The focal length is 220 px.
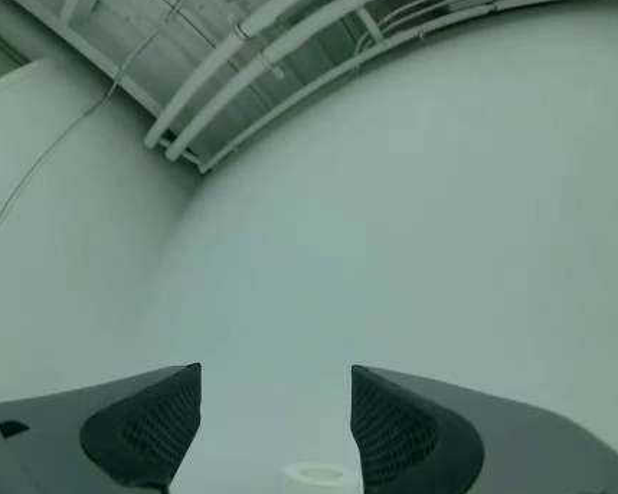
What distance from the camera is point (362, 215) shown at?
1.417ft

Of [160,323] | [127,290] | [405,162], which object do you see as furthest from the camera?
[127,290]

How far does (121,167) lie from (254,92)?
96.8cm

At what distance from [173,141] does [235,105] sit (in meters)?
0.49

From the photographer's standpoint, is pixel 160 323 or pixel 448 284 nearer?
pixel 448 284

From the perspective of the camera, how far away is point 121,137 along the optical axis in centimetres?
102.0

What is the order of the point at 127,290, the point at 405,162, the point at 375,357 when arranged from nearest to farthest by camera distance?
the point at 375,357, the point at 405,162, the point at 127,290

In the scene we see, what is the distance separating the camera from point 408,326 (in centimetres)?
26.9

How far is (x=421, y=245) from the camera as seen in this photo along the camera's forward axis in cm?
32.7

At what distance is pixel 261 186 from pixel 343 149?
326 millimetres

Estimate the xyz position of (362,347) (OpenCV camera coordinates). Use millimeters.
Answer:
(76, 137, 282)

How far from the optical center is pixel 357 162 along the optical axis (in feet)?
1.79

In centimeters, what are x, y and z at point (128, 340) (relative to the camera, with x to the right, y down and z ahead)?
(-79.2, 41.2, 71.9)

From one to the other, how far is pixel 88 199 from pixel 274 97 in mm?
1279

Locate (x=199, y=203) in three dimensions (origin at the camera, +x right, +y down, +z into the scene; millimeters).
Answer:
(-630, -262, 1166)

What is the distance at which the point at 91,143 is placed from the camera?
2.737ft

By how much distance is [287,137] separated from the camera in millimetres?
952

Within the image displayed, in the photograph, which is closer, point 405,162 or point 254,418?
point 254,418

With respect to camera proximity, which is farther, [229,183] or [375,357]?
[229,183]

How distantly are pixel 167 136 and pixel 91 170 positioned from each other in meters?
0.60

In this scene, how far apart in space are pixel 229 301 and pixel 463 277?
468mm

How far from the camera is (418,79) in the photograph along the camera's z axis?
0.65 m

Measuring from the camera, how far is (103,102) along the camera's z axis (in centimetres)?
92.3
